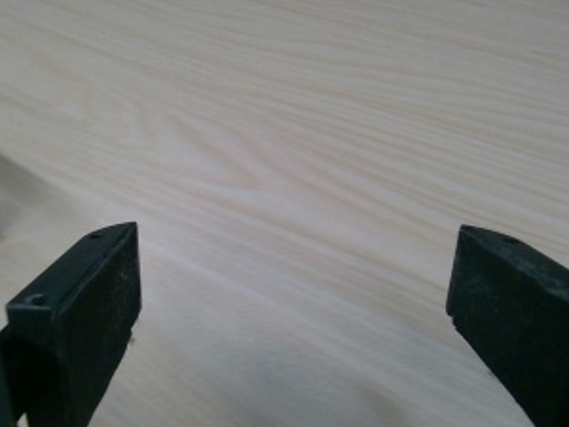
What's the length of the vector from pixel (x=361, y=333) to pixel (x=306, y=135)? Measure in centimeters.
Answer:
A straight line from pixel (x=361, y=333) to pixel (x=306, y=135) would be 10.3cm long.
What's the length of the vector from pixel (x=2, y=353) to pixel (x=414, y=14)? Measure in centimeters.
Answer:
A straight line from pixel (x=2, y=353) to pixel (x=414, y=14) would be 32.0cm long.
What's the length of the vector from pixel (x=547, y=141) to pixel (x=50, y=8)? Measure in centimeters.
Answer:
A straight line from pixel (x=547, y=141) to pixel (x=50, y=8) would be 33.1cm long.
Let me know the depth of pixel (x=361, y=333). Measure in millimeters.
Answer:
Seen from the camera, pixel (x=361, y=333) lies at a depth of 137mm.
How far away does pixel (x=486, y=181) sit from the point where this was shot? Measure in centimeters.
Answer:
In this image, the depth of pixel (x=486, y=181) is roughly 18.7cm.
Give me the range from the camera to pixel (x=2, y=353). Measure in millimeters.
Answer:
The depth of pixel (x=2, y=353) is 60mm.
